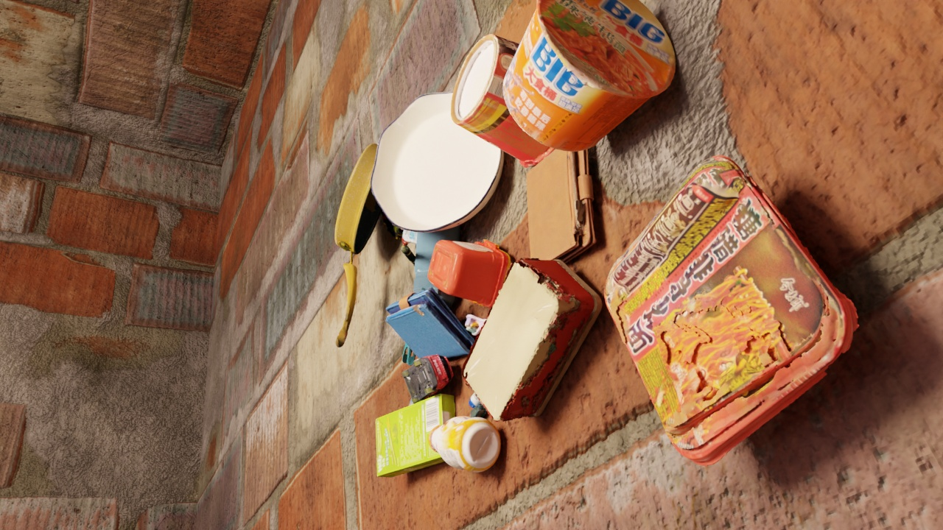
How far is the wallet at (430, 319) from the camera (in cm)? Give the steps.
Edge pixels: (410, 295), (461, 357)
Physical size: about 11.0 cm
Size in pixels = sqrt((461 - 410)^2 + (357 - 295)^2) = 80 px
Focal length: about 680 px
Depth = focal length * physical size / size in pixels = 680 * 11.0 / 80 = 93.5 cm
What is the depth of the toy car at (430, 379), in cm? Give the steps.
Edge pixels: (406, 385), (451, 366)
Physical size: about 6.7 cm
Size in pixels = sqrt((451 - 406)^2 + (385 - 366)^2) = 49 px
Depth = focal length * physical size / size in pixels = 680 * 6.7 / 49 = 93.0 cm
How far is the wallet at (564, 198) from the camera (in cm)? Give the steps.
Edge pixels: (558, 150), (563, 260)
Physical size: about 12.3 cm
Size in pixels = sqrt((563 - 558)^2 + (260 - 150)^2) = 110 px
Depth = focal length * physical size / size in pixels = 680 * 12.3 / 110 = 76.0 cm
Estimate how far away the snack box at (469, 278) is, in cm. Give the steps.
Edge pixels: (432, 254), (505, 278)
Physical size: about 9.8 cm
Size in pixels = sqrt((505 - 432)^2 + (278 - 254)^2) = 77 px
Depth = focal length * physical size / size in pixels = 680 * 9.8 / 77 = 86.5 cm
